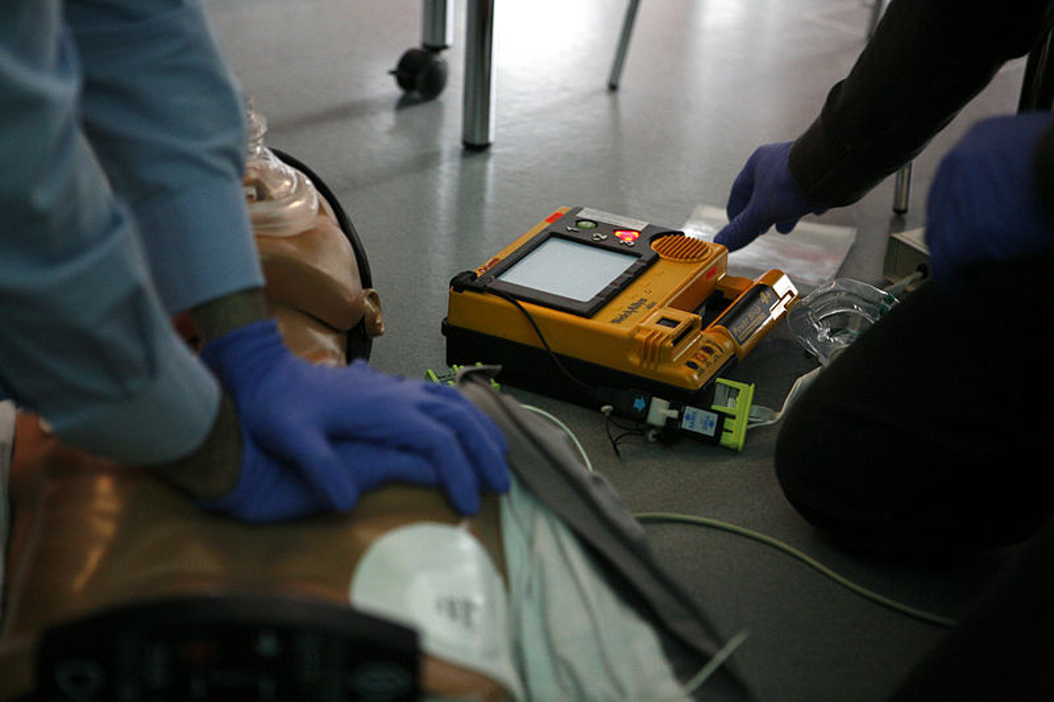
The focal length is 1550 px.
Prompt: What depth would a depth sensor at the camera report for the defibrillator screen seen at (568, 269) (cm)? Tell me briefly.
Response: Somewhere near 121.1 cm.

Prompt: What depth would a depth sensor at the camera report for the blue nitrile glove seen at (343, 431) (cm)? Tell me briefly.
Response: Somewhere near 88.0 cm.

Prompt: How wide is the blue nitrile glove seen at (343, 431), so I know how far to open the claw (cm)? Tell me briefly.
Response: 8.6 cm

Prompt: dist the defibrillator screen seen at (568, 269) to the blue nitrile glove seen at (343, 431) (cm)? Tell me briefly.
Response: 37.5 cm

